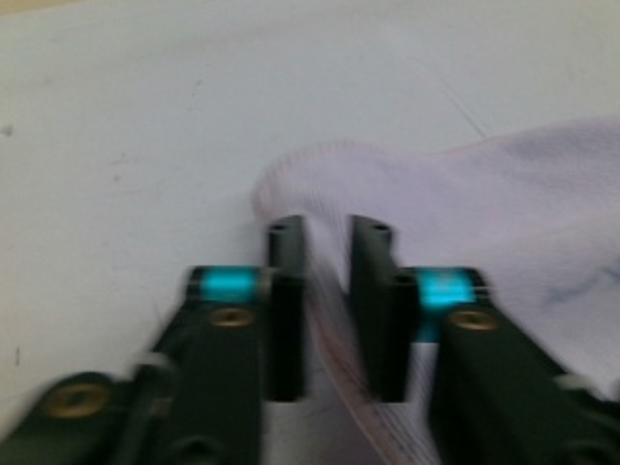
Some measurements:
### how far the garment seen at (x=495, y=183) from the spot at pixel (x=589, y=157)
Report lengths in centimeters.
4.0 cm

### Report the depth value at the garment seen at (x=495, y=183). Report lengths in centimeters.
16.1 cm

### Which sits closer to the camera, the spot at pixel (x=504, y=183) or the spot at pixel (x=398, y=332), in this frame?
the spot at pixel (x=398, y=332)

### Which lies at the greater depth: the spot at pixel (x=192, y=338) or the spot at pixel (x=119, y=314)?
the spot at pixel (x=119, y=314)

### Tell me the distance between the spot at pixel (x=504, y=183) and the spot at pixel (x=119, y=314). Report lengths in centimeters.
14.4 cm

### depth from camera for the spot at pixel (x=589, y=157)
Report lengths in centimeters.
16.7 cm

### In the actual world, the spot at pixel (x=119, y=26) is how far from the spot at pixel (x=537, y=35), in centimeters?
21.9 cm

